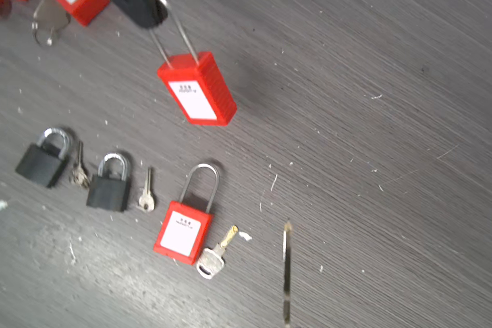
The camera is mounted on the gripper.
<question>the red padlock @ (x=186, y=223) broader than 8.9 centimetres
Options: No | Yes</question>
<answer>No</answer>
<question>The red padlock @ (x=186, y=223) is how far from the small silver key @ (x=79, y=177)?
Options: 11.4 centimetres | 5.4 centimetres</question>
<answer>11.4 centimetres</answer>
